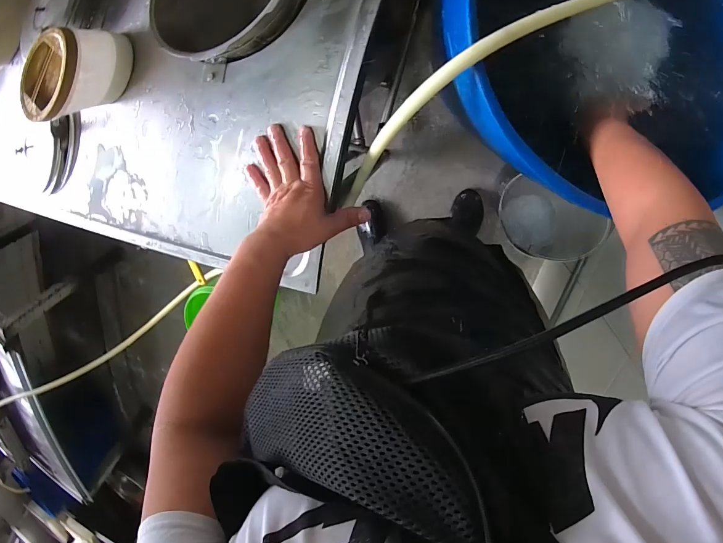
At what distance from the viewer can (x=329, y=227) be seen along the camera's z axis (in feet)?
1.562

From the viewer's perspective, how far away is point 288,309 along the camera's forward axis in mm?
1559

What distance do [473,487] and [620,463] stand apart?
7.3cm

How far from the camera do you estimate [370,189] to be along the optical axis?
1242 mm

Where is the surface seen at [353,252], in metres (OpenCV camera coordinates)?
(-0.029, -0.069, 1.394)

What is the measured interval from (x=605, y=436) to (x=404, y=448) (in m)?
0.101

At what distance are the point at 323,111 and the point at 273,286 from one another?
0.230 metres

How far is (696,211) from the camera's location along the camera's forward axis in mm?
204

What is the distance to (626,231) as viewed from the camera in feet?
0.914

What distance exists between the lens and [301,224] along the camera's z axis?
0.462m

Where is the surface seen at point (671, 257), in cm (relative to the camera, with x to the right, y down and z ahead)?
(20.9, -1.3, 19.6)

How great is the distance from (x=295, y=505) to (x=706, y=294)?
27.5 centimetres

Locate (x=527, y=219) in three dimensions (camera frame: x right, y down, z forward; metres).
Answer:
(0.460, -0.150, 0.986)

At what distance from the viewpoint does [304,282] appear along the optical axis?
1.826 feet

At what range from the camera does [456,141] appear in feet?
3.815

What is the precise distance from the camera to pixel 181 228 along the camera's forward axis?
0.577m
